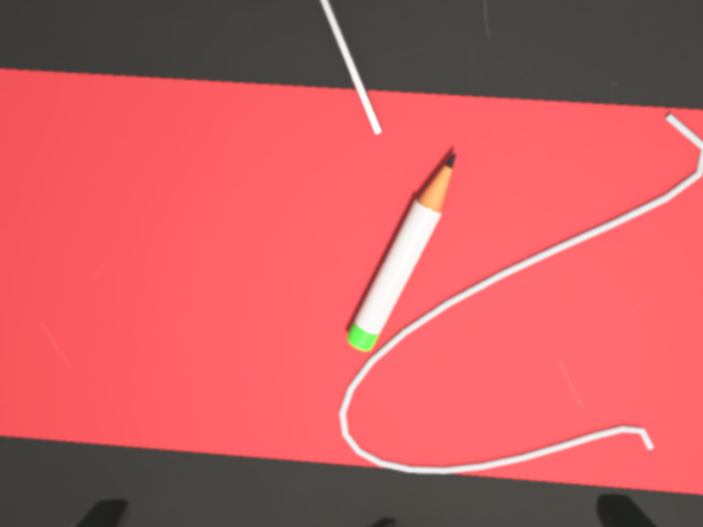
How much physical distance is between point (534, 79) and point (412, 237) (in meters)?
0.097

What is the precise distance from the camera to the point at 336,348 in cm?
45.3

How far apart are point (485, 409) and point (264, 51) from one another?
8.77 inches

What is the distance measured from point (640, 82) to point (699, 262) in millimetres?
97

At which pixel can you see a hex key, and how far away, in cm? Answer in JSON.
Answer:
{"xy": [334, 28], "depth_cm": 40.2}

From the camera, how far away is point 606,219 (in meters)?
0.419

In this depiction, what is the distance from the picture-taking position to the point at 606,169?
1.353 feet

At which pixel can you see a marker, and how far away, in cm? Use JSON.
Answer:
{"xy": [400, 261], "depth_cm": 42.0}

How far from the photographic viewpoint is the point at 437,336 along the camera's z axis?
44.5 centimetres

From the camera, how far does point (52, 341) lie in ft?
1.534

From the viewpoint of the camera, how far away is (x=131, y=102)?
42.6cm

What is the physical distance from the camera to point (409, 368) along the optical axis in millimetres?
452

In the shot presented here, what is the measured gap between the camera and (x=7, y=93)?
43.1cm

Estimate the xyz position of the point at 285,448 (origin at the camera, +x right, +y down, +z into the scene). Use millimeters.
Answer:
(-38, 106, 473)

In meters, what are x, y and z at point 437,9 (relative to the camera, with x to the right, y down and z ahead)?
(0.041, -0.122, 0.399)
